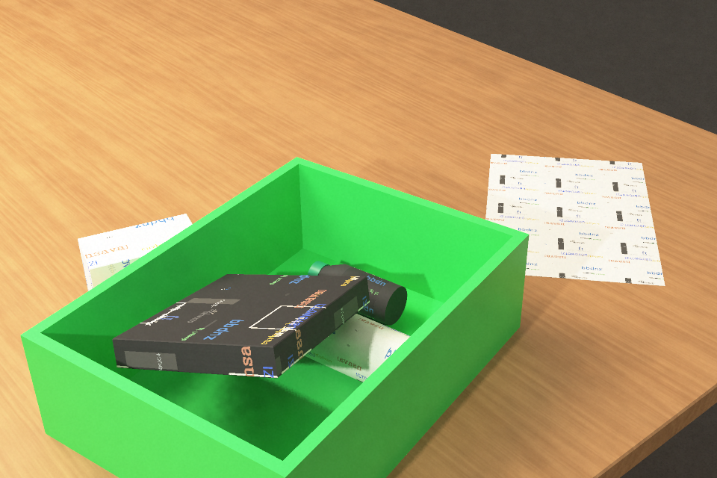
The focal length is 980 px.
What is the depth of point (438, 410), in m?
0.94
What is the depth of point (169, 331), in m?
0.86
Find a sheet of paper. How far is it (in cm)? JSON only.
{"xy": [577, 216], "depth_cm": 124.8}
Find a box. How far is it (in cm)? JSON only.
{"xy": [243, 325], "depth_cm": 85.6}
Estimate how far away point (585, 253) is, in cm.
117.8
